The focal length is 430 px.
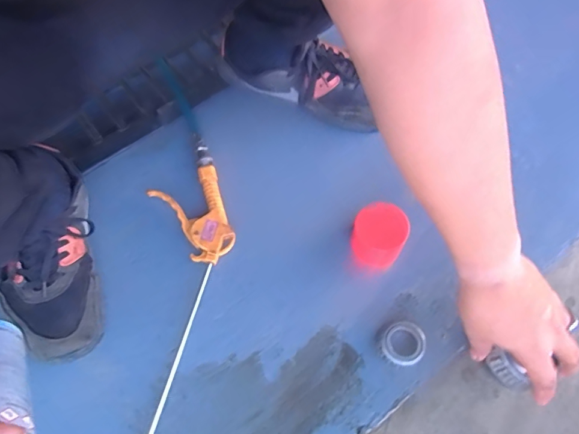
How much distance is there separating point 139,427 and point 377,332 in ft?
0.94

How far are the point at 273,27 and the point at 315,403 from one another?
0.42m

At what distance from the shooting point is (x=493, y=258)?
364mm

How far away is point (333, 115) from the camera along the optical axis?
2.018 feet

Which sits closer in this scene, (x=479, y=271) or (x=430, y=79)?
(x=430, y=79)

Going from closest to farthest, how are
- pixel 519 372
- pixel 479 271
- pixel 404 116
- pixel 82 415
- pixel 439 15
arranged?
pixel 439 15
pixel 404 116
pixel 479 271
pixel 519 372
pixel 82 415

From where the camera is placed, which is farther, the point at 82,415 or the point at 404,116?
the point at 82,415

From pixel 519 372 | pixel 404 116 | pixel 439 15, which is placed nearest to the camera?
pixel 439 15

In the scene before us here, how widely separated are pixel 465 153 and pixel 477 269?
108 mm

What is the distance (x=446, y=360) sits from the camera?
0.49 m

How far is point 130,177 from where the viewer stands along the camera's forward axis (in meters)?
0.61

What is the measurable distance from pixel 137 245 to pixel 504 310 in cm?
43.2

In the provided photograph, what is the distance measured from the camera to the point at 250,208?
60.9cm

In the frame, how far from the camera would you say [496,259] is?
14.36 inches

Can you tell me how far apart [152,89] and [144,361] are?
0.41 meters

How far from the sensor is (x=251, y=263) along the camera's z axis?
562 mm

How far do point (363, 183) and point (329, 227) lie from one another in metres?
0.08

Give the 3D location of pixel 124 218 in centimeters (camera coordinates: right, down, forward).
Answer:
(-22.6, 0.2, 58.7)

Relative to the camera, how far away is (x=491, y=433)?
18.05 inches

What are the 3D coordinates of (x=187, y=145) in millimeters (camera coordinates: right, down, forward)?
(-148, -104, 625)

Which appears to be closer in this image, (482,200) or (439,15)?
(439,15)

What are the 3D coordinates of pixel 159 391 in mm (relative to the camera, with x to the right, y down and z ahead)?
(-146, 196, 482)

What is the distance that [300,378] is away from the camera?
0.49m
